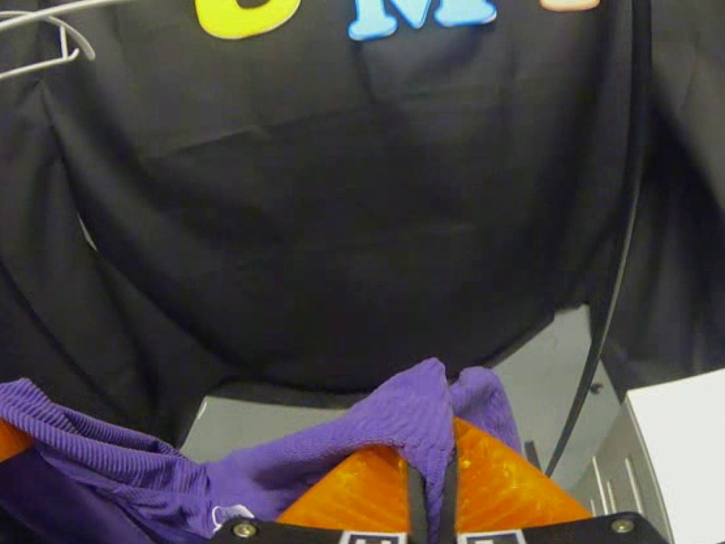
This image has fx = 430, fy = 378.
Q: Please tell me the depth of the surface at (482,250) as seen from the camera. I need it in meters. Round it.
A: About 1.05 meters.
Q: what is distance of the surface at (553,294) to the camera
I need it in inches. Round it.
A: About 46 inches from the camera.
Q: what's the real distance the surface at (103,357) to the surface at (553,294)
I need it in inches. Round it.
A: approx 53 inches
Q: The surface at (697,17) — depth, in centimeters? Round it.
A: The camera is 52 centimeters from the surface at (697,17).
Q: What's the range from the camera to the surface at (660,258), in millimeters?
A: The depth is 938 millimeters.
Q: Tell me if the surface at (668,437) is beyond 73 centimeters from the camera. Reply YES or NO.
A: NO
